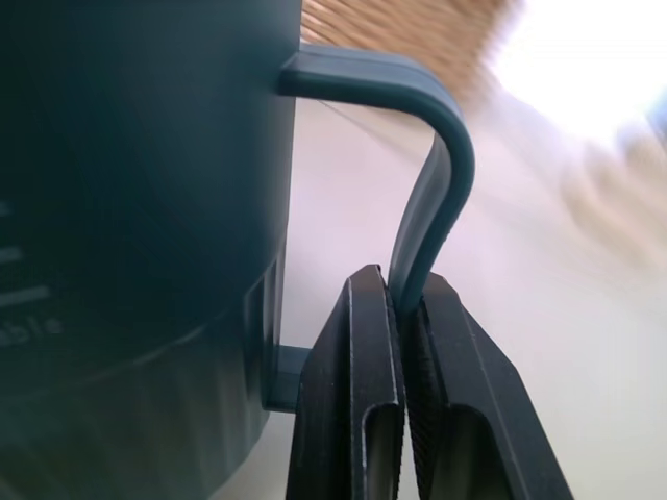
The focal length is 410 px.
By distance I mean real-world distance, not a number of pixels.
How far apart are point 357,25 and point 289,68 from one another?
0.260 m

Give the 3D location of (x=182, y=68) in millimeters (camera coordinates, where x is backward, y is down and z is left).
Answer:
(-50, -22, 18)

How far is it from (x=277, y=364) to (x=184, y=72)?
6.6cm

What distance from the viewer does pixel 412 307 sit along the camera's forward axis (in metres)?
0.074

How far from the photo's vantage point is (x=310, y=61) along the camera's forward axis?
60 millimetres

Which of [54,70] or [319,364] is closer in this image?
[54,70]

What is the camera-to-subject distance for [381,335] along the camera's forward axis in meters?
0.065

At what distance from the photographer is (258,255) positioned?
0.233 feet

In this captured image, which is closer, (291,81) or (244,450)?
(291,81)

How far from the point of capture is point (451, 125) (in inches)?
2.32

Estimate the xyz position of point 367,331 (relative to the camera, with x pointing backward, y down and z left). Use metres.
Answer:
(-0.066, 0.013, -0.006)

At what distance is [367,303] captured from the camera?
71mm

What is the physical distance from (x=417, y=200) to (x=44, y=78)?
0.055m

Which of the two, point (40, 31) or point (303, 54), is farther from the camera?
point (303, 54)

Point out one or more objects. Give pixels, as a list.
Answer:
- mug [136, 207]

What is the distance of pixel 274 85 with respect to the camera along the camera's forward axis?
0.062 meters

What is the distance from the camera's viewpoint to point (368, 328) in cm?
6.7

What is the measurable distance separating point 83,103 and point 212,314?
35 mm
